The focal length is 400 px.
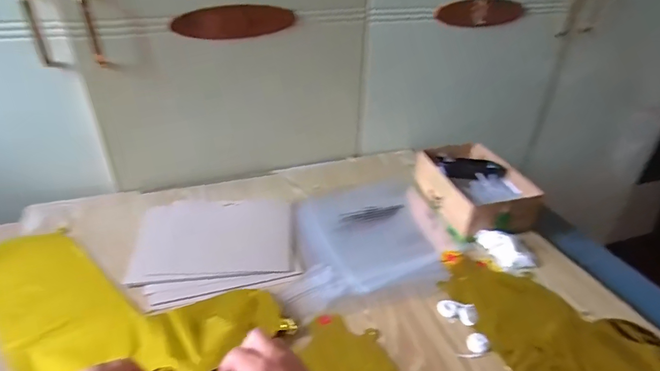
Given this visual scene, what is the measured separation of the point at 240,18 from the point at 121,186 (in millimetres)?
355

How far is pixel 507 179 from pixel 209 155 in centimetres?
53.3

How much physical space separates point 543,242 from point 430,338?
10.74 inches

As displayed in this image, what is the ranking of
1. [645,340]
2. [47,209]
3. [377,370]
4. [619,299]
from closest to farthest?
[377,370] → [645,340] → [619,299] → [47,209]

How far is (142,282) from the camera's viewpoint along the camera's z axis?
53.3 centimetres

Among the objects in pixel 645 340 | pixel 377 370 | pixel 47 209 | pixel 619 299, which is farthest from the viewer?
pixel 47 209

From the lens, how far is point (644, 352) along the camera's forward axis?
456mm

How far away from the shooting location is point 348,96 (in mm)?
781

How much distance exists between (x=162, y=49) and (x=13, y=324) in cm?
41.4

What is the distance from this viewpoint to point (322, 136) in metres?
0.811

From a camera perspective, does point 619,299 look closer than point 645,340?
No

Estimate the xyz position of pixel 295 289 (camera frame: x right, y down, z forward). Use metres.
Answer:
(-0.045, 0.138, 0.529)

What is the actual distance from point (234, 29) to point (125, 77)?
0.184 m

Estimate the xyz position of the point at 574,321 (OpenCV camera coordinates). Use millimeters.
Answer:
(301, 168, 492)

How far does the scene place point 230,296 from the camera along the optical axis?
0.514 m

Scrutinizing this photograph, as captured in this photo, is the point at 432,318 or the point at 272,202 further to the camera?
the point at 272,202

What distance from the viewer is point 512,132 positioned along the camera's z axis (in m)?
1.225

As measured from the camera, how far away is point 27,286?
0.505 meters

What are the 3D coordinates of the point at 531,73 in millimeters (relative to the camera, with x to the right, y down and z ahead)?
(532, -297, 1054)

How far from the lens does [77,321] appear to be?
47.4 centimetres

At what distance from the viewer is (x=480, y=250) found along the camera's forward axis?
60.7cm

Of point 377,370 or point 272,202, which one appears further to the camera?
point 272,202

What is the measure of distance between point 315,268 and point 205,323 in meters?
0.162
